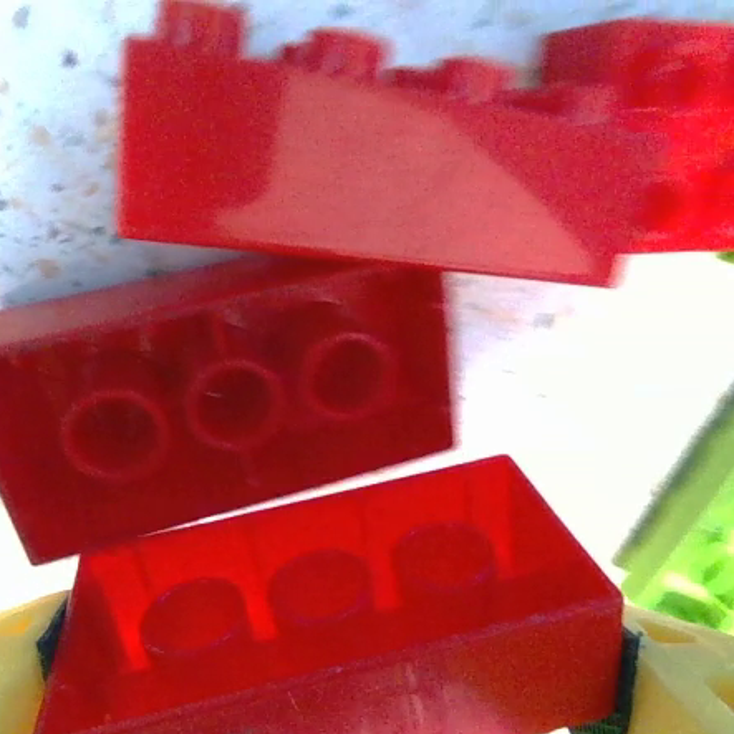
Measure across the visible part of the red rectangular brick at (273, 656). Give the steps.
Physical span: about 6.4 cm
Endpoints: (40, 711), (605, 578)
Apparent span = sqrt((605 - 40)^2 + (711 - 578)^2) = 580 px
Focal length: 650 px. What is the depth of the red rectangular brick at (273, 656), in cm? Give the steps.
Distance from the camera = focal length * physical span / apparent span = 650 * 6.4 / 580 = 7.2 cm
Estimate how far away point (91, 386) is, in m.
0.08
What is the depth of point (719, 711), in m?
0.06
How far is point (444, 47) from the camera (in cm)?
9.7
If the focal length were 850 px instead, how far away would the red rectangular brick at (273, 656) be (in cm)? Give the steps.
Distance from the camera = focal length * physical span / apparent span = 850 * 6.4 / 580 = 9.4 cm
